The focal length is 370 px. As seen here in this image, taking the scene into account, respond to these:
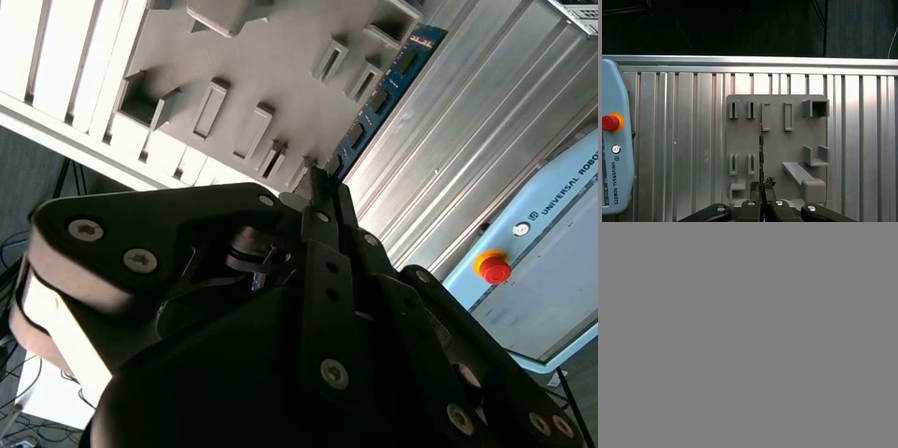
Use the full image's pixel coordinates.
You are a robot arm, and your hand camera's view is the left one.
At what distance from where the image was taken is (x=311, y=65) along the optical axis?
0.333 m

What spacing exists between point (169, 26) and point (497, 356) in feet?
1.132

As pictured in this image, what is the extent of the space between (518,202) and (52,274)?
1.303 ft

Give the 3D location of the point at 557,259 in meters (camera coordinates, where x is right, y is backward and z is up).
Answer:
(0.284, -0.401, -0.043)

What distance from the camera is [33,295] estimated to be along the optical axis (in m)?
0.078

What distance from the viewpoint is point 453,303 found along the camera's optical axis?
118mm

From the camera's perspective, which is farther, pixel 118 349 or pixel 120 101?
pixel 120 101

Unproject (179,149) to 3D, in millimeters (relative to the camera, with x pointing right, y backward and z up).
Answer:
(-124, -386, 75)

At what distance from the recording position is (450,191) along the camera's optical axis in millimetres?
401

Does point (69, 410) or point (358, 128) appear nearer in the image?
point (358, 128)

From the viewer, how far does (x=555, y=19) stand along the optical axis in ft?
1.029

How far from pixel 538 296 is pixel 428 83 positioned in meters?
0.283

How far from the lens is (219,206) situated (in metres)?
0.104

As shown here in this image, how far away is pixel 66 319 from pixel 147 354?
0.074ft

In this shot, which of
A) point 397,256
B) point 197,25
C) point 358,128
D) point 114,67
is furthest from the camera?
point 397,256

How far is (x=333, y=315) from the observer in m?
0.081

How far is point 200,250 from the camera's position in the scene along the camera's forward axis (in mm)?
104
